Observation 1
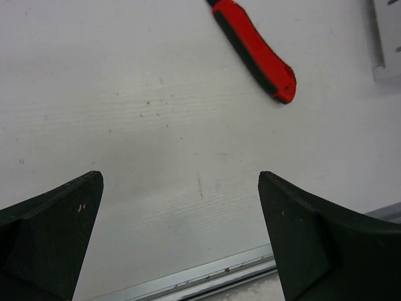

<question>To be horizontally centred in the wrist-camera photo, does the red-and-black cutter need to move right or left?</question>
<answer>Left</answer>
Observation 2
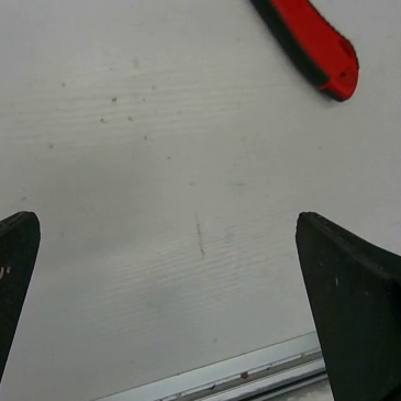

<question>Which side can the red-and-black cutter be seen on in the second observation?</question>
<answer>Right</answer>
